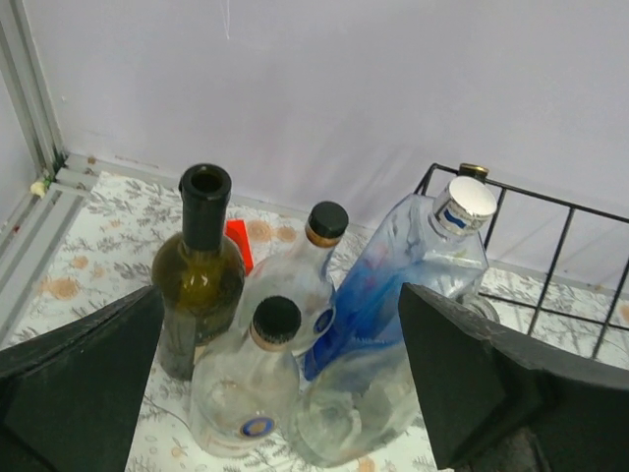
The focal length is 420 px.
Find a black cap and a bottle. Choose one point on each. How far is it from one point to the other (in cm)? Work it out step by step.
Black cap: pixel (329, 216), depth ≈ 30.5 cm
Bottle: pixel (246, 378), depth ≈ 30.0 cm
Difference in the image plane ≈ 12.9 cm
Depth difference = 30.5 - 30.0 = 0.5 cm
Straight-line distance = √(difference in the image plane² + depth difference²) = √(12.9² + 0.5²) = 12.9 cm
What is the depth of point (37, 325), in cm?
46.3
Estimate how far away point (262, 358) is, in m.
0.275
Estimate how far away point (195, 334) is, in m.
0.350
